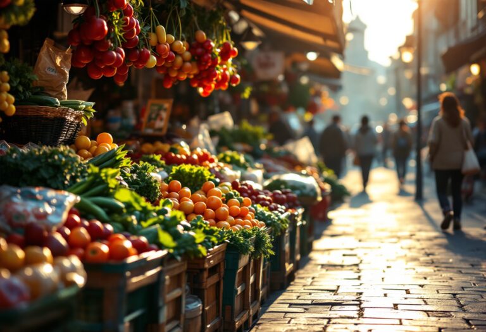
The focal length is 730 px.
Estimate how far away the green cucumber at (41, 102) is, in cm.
575.0
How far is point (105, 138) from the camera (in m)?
6.332
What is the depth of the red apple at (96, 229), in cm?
405.9
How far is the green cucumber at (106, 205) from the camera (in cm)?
448.8
